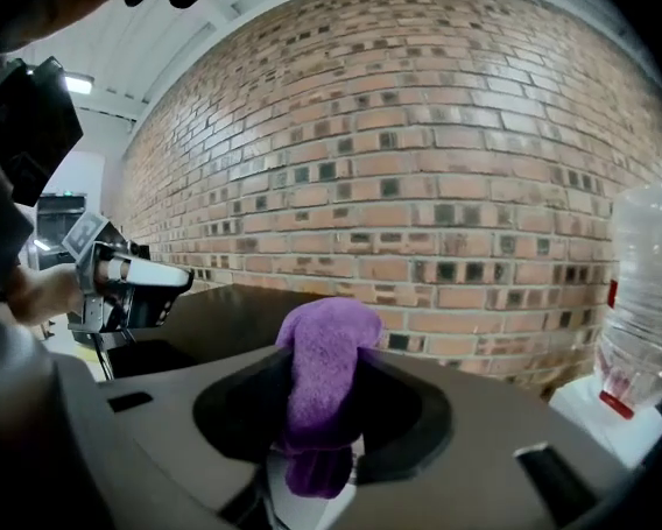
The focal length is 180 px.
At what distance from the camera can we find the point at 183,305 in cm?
32.8

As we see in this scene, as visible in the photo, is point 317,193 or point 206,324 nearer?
point 206,324

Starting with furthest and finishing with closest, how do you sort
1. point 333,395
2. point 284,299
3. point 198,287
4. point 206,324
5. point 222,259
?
point 198,287
point 222,259
point 284,299
point 206,324
point 333,395

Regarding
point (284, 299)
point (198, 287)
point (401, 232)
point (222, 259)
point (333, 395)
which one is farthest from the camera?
point (198, 287)

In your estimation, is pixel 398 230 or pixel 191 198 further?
pixel 191 198

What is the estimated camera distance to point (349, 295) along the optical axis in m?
0.435

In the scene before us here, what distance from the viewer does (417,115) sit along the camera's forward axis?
12.40 inches

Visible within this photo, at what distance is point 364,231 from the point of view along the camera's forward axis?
0.401 meters

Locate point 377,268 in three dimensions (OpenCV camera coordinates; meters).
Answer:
(0.107, 0.008, 0.403)

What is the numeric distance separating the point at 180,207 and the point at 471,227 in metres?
1.100

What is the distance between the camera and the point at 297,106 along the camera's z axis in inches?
15.84

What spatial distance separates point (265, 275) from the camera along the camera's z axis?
1.693 feet

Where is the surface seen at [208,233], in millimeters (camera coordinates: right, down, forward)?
(-482, -121, 591)

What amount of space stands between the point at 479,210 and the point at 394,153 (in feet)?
0.748

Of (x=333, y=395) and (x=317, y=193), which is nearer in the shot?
(x=333, y=395)

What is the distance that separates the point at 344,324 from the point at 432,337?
1.290 ft

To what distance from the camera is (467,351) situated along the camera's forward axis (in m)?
0.352

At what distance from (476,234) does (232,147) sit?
2.548 feet

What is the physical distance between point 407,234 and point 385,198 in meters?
0.095

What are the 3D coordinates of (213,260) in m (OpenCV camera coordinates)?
(-0.452, -0.015, 0.598)

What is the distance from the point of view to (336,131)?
38.2cm

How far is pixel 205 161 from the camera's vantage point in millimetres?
555

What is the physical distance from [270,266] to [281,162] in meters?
0.306
